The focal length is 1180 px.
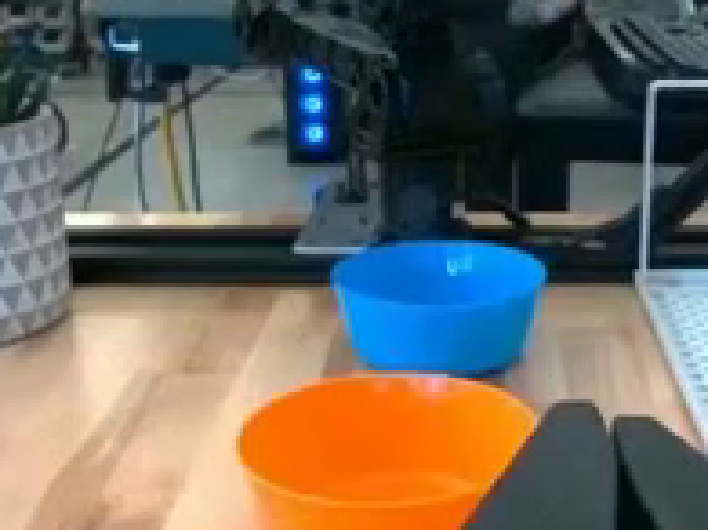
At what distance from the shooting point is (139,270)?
82.3cm

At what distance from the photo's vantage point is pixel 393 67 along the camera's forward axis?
2.342 ft

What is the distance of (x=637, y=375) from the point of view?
587 mm

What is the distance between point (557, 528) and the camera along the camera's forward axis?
7.9cm

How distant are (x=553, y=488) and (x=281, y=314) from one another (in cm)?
61.9

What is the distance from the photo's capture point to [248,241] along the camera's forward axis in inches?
33.13

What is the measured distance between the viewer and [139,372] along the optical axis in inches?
25.04

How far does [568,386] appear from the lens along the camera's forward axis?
584 millimetres

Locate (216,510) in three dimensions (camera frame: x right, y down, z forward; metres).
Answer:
(-0.054, 0.100, 0.495)

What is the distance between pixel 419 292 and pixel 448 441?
171mm

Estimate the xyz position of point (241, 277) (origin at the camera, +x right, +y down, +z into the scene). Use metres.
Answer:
(-0.071, 0.008, 0.800)

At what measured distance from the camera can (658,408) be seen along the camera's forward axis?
55.1 cm

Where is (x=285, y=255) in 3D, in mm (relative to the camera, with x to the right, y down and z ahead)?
(-43, -6, 803)

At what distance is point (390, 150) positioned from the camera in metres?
0.757
